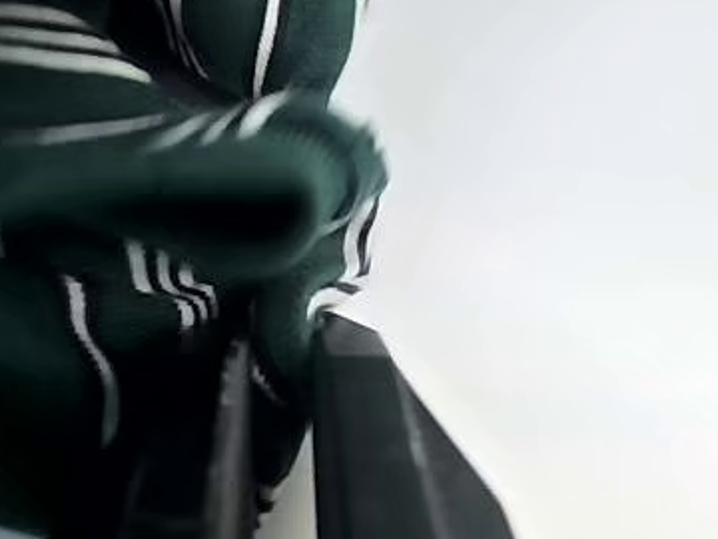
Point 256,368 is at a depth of eight centimetres.
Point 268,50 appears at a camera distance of eleven centimetres.
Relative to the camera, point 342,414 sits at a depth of seven centimetres.
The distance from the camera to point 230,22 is ten centimetres.
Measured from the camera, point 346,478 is six centimetres away.
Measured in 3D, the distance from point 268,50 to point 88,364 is six centimetres.
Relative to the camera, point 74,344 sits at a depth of seven centimetres.
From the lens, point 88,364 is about seven centimetres away.
